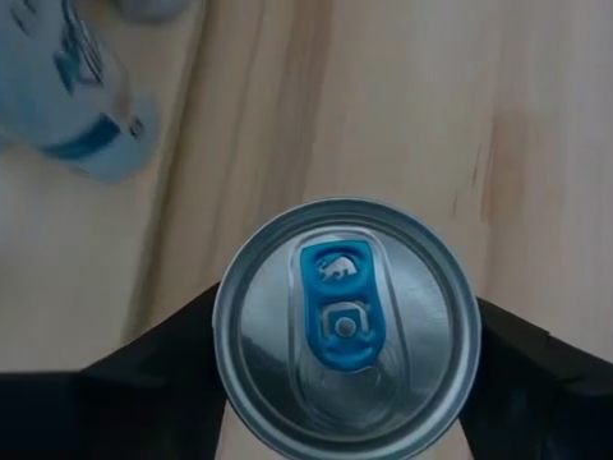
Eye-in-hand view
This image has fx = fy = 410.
Between the surface at [250, 265] and the surface at [192, 206], what's closest to the camera?
Answer:
the surface at [250, 265]
Camera-to-surface at [411, 237] range? Report lengths in millimetres.
Answer:
82 mm
Measure the surface at [49, 262] to the surface at [41, 197], straight line. Report lengths in millimetres.
Answer:
35 mm
Given the surface at [49, 262] and the surface at [419, 193], return the one farther from the camera.
Answer:
the surface at [419, 193]
How far from the camera would you say the surface at [577, 298] is? Report lengths in millimetres.
Answer:
237 mm
